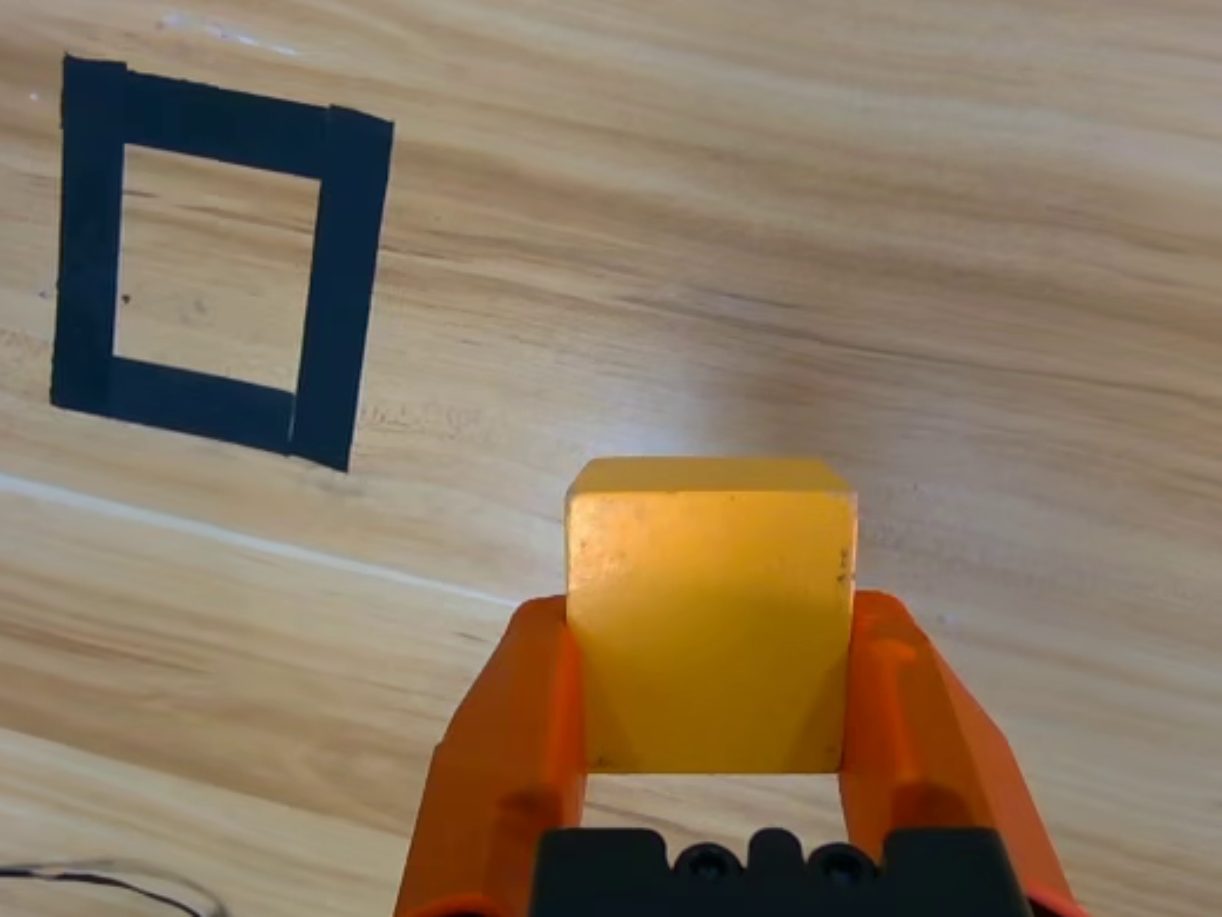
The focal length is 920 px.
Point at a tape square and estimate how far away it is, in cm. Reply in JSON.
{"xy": [219, 257], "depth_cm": 27.4}
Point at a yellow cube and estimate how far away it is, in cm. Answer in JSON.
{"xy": [708, 610], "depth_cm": 13.1}
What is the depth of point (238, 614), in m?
0.301
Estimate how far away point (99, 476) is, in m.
0.296
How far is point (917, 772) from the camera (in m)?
0.102
